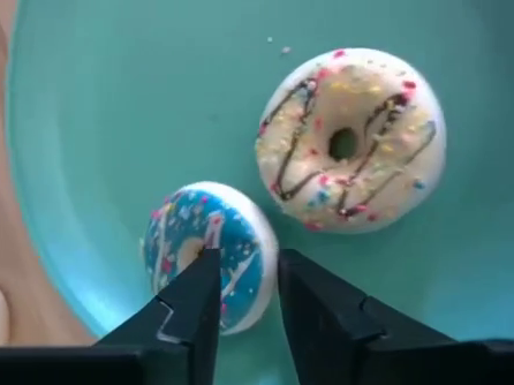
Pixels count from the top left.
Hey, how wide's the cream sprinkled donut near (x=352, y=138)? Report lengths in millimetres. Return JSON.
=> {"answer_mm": 46}
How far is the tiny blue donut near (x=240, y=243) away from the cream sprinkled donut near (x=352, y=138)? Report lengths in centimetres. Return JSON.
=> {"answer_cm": 4.2}
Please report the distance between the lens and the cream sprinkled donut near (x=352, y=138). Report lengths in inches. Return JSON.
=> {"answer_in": 3.8}
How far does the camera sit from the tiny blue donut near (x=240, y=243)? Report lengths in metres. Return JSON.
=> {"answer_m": 0.110}
